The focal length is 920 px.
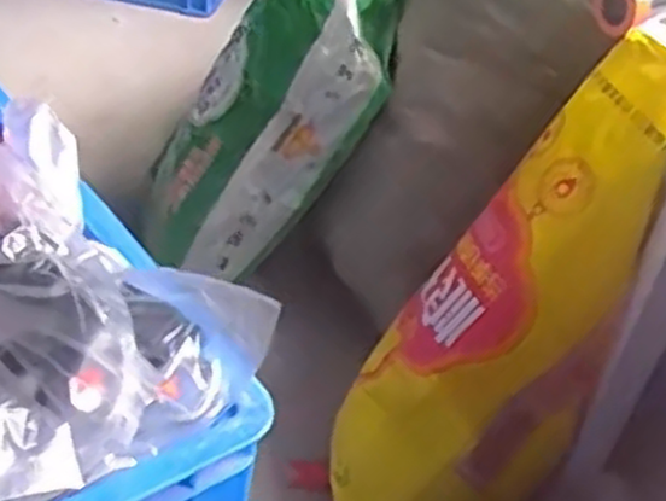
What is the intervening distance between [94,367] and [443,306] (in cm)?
51.4

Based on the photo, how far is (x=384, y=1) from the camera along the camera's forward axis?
1.23 m

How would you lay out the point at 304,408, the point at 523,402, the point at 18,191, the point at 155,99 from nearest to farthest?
1. the point at 18,191
2. the point at 523,402
3. the point at 304,408
4. the point at 155,99

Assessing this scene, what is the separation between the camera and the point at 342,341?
1426mm

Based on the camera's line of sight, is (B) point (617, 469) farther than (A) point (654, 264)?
Yes

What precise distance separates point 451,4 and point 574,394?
0.50 m

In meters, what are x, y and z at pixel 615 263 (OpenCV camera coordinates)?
(0.283, 0.013, 0.928)

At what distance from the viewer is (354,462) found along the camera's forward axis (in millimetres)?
1110

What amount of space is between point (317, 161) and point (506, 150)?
0.25 meters

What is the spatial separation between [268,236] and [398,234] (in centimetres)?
18.8

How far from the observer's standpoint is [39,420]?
1.900ft

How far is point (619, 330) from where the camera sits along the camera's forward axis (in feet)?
3.12

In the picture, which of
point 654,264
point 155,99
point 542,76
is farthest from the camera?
point 155,99

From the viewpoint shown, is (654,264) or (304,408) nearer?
(654,264)

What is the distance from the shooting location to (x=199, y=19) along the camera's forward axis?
7.208 ft

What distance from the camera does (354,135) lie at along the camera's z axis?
1.26 meters

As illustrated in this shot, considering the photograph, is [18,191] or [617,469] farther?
[617,469]

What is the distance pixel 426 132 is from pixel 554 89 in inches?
6.78

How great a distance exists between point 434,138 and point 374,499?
1.566 ft

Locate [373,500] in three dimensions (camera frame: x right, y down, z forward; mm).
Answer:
(47, 290, 1067)

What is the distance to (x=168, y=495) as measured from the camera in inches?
24.06

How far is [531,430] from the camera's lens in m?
1.03

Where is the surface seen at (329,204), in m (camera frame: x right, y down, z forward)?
(-0.005, -0.067, 1.342)
